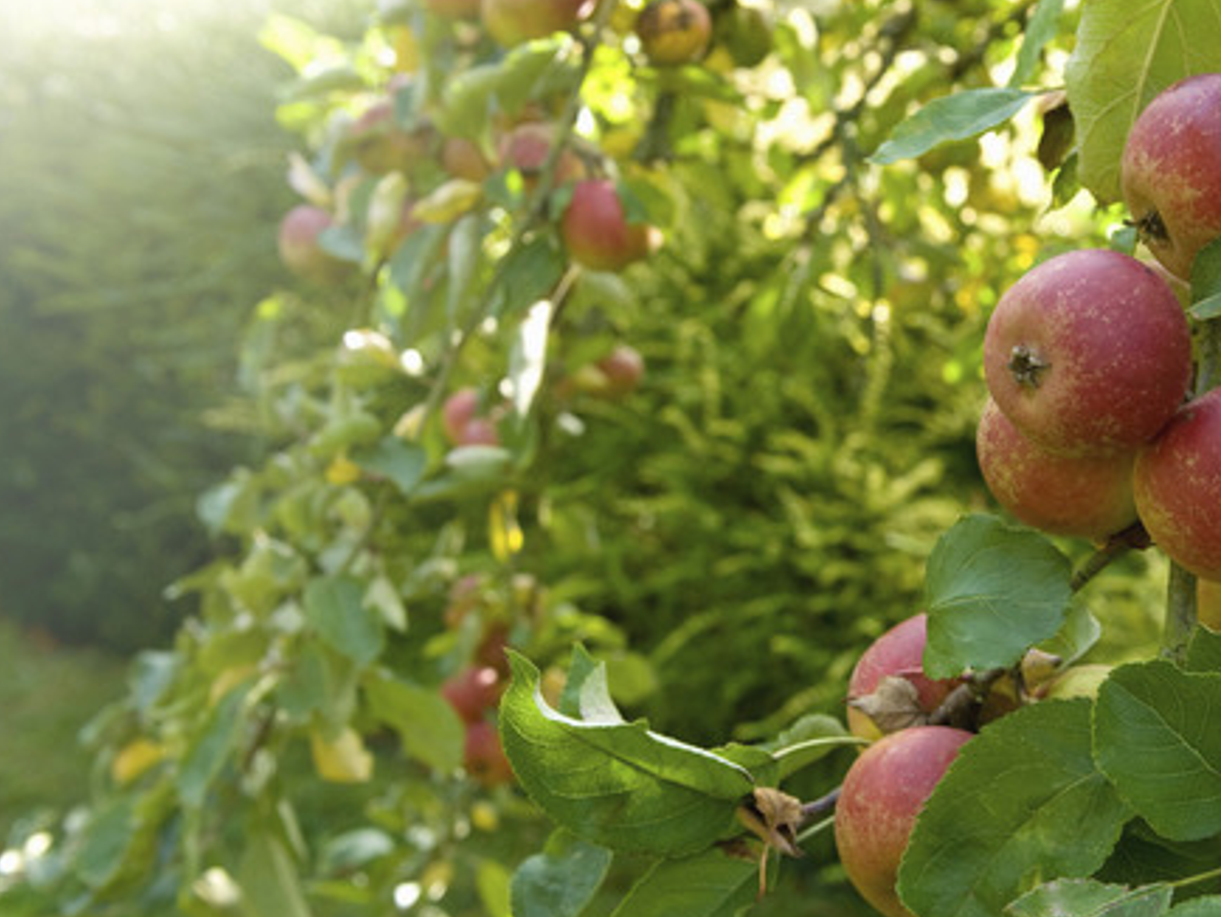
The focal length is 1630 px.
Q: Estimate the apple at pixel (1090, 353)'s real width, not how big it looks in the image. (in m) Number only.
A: 0.067
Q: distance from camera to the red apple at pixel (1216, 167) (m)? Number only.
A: 0.505
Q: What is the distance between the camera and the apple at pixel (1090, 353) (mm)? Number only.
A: 521
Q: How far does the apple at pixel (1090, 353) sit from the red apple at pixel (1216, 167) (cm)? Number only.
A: 7.0
